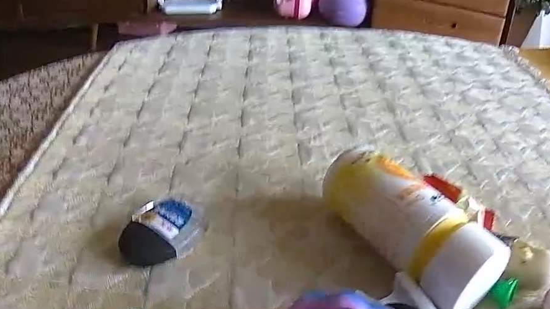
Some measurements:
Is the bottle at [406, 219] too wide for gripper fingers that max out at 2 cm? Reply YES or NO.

YES

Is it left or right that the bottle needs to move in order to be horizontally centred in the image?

left

